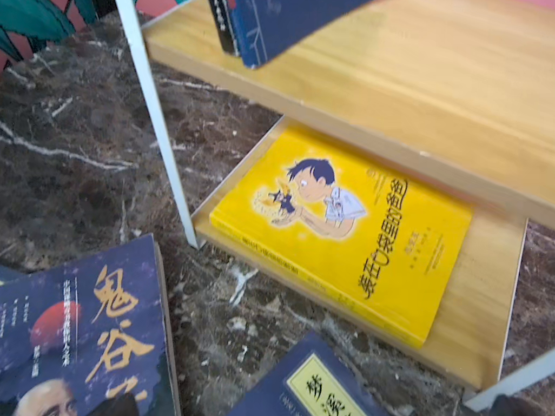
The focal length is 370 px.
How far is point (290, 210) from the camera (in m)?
0.342
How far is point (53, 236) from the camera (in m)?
0.370
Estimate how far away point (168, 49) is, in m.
0.205
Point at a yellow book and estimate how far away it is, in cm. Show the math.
Location: (367, 235)
Edge pixels: (249, 170), (447, 280)
Size in the image = √((447 − 249)² + (280 − 170)²) = 227 px
True size ≈ 20.6 cm
Distance = focal length × true size ÷ size in the image = 370 × 20.6 ÷ 227 = 33.6 cm
